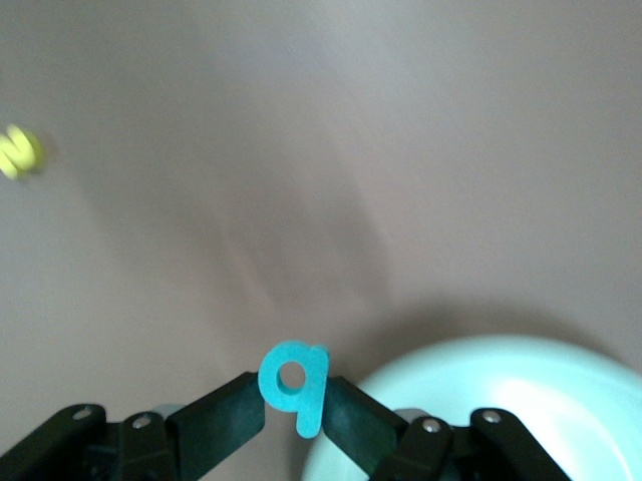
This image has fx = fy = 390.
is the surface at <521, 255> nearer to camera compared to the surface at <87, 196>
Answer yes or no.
Yes
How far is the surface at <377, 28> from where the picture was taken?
Approx. 18.9 cm
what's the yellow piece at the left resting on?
the grey surface
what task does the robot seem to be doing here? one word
Placing
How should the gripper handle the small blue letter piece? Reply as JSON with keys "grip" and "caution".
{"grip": "light, steady pinch", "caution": "thin piece, could twist or slip if squeezed unevenly"}
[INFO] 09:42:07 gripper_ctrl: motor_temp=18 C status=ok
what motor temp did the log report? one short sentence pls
The log reported a motor temperature of 18 C.
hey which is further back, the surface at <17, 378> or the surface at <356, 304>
The surface at <17, 378>
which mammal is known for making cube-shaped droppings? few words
the wombat
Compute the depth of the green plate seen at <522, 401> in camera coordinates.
Approx. 19.4 cm
